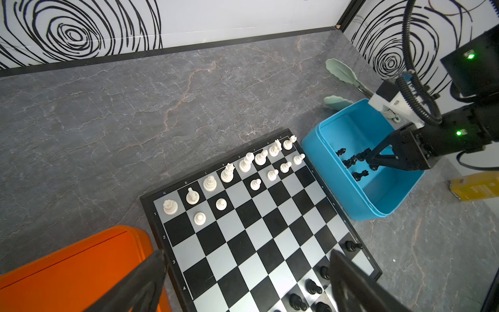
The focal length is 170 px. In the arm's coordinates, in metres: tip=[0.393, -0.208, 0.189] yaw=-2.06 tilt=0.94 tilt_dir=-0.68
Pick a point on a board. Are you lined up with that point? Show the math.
Board: at (243, 260)
Spot straight below the gripper: (217, 253)
Offset right in the image: about 0.036 m
Offset up in the image: about -0.009 m
Image right, in the arm's axes = (cos(yaw), sin(yaw)) = (cos(-2.06), sin(-2.06)) = (-0.470, -0.883)
Image up, in the arm's axes = (-sin(yaw), cos(yaw)) = (0.883, -0.470)
Move = offset right * image right + offset up * image up = 0.036 * (-0.470, -0.883) + (-0.009) * (0.883, -0.470) = (-0.025, -0.028) m
New position = tip + move = (0.393, -0.208) + (-0.025, -0.028) = (0.368, -0.236) m
Length of the move = sqrt((-0.025)^2 + (-0.028)^2) = 0.038 m
Lined up (within 0.02 m)? 0.038 >= 0.02, so no
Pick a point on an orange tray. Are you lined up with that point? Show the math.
Orange tray: at (63, 282)
Spot straight below the gripper: (217, 253)
Offset right in the image: about -0.172 m
Offset up in the image: about -0.025 m
Image right, in the arm's axes = (cos(yaw), sin(yaw)) = (cos(-2.06), sin(-2.06)) = (-0.470, -0.883)
Image up, in the arm's axes = (-sin(yaw), cos(yaw)) = (0.883, -0.470)
Move = offset right * image right + offset up * image up = -0.172 * (-0.470, -0.883) + (-0.025) * (0.883, -0.470) = (0.059, 0.164) m
New position = tip + move = (0.393, -0.208) + (0.059, 0.164) = (0.452, -0.044) m
Length of the move = sqrt(0.059^2 + 0.164^2) = 0.174 m
Lined up (within 0.02 m)? 0.174 >= 0.02, so no
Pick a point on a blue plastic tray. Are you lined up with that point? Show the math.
Blue plastic tray: at (357, 127)
Spot straight below the gripper: (217, 253)
Offset right in the image: about 0.324 m
Offset up in the image: about 0.252 m
Image right, in the arm's axes = (cos(yaw), sin(yaw)) = (cos(-2.06), sin(-2.06)) = (-0.470, -0.883)
Image up, in the arm's axes = (-sin(yaw), cos(yaw)) = (0.883, -0.470)
Move = offset right * image right + offset up * image up = 0.324 * (-0.470, -0.883) + 0.252 * (0.883, -0.470) = (0.070, -0.405) m
New position = tip + move = (0.393, -0.208) + (0.070, -0.405) = (0.463, -0.613) m
Length of the move = sqrt(0.070^2 + (-0.405)^2) = 0.411 m
Lined up (within 0.02 m)? 0.411 >= 0.02, so no
